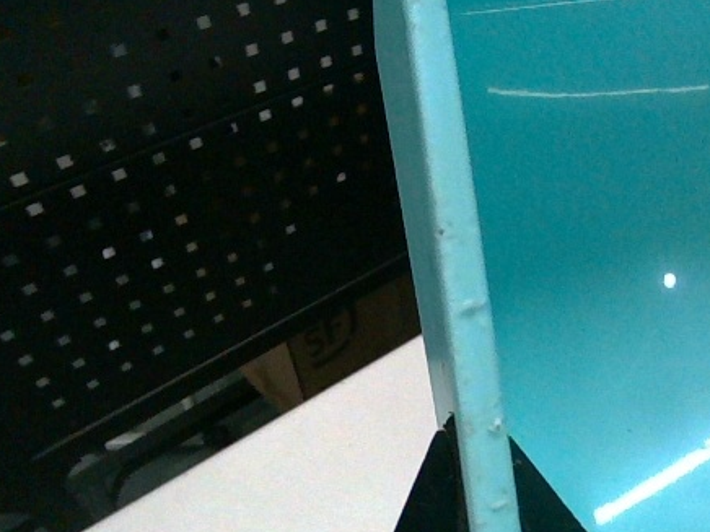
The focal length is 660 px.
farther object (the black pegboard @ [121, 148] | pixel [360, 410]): the black pegboard @ [121, 148]
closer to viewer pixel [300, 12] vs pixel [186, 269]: pixel [300, 12]
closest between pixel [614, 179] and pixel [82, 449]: pixel [614, 179]
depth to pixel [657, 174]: 16.9 cm
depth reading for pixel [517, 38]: 16.3 cm
